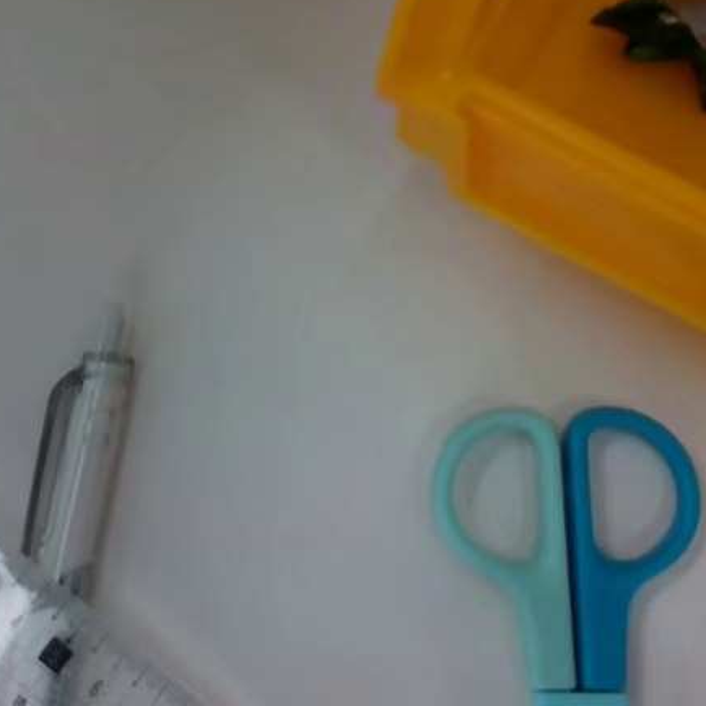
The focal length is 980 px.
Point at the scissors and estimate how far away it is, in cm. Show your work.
Position in the image: (571, 592)
Edges: (457, 556), (680, 556)
Size in the image = 680 - 457 = 223 px
Physical size ≈ 4.4 cm
Depth = focal length · physical size / size in the image = 980 · 4.4 / 223 = 19.3 cm
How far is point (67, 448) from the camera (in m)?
0.204
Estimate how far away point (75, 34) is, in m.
0.229
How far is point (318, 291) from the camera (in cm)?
21.3
